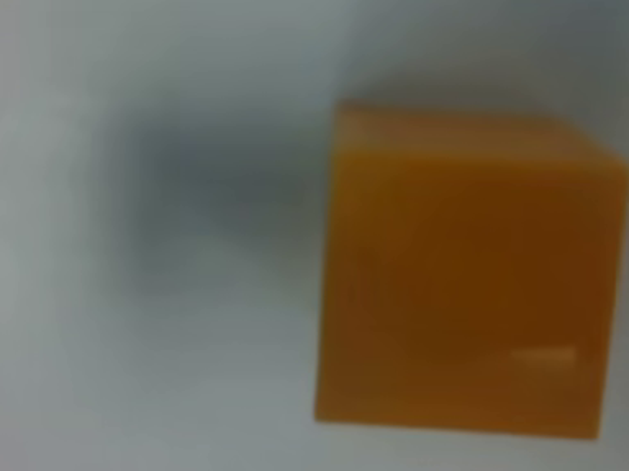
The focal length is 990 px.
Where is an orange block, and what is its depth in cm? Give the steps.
Location: (474, 242)
Endpoints: (327, 261), (614, 282)
Apparent size = sqrt((614 - 327)^2 + (282 - 261)^2) = 288 px
Real size: about 4.1 cm
Distance = focal length * real size / apparent size = 990 * 4.1 / 288 = 14.1 cm
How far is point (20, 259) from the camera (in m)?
0.19
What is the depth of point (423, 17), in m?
0.18
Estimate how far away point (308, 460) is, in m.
0.19
